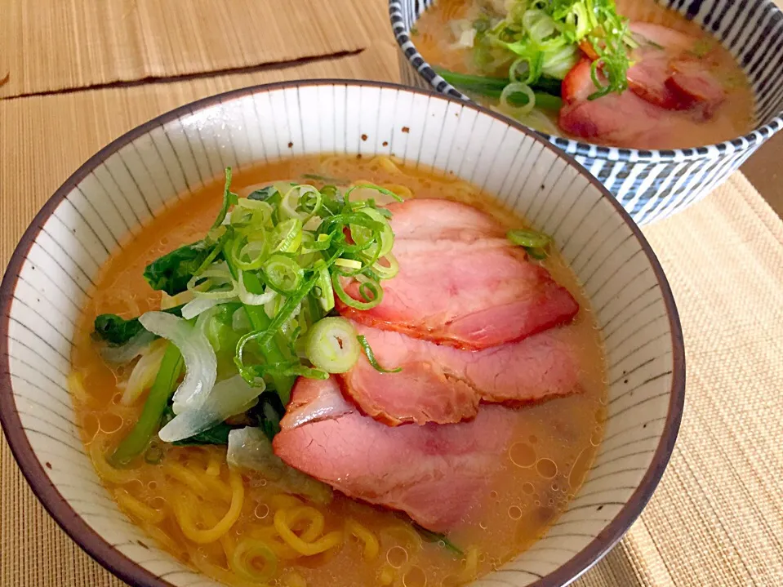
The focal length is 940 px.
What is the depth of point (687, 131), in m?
0.39
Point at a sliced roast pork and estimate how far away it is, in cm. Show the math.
Pixel: (392, 454)
Edge pixels: (281, 431), (490, 475)
Span in the image = √((490 − 281)² + (475 − 431)²) = 214 px
Real span ≈ 6.4 cm
Distance from the camera = focal length × real span ÷ span in the image = 940 × 6.4 ÷ 214 = 28.1 cm
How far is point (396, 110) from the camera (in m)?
0.34
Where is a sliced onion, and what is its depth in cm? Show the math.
Pixel: (211, 409)
Edge pixels: (161, 439), (262, 386)
Span in the image = √((262 − 161)² + (439 − 386)²) = 114 px
Real span ≈ 3.4 cm
Distance from the camera = focal length × real span ÷ span in the image = 940 × 3.4 ÷ 114 = 28.0 cm
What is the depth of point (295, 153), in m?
0.35
